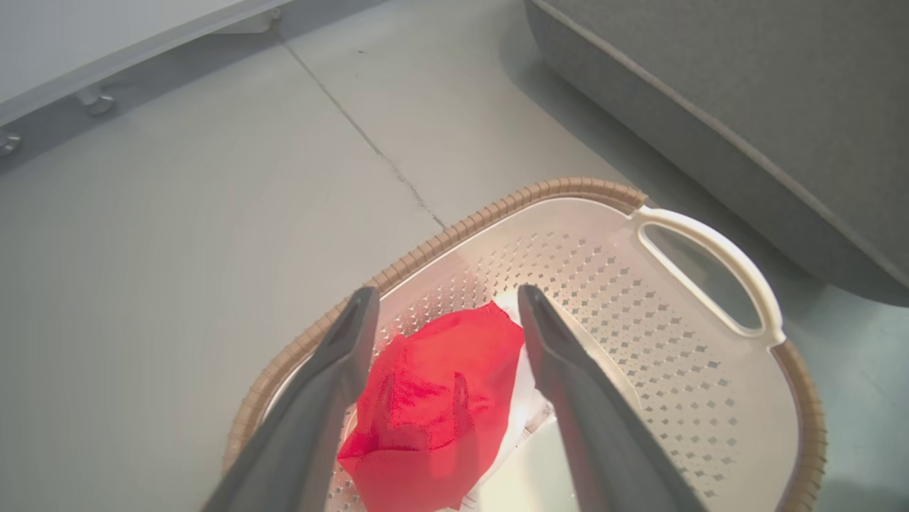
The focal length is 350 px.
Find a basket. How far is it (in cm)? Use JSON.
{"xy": [724, 399], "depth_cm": 22.1}
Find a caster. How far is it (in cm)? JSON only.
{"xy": [99, 102], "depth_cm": 43.5}
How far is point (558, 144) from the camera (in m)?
0.488
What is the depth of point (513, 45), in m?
0.569
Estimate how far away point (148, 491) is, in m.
0.297
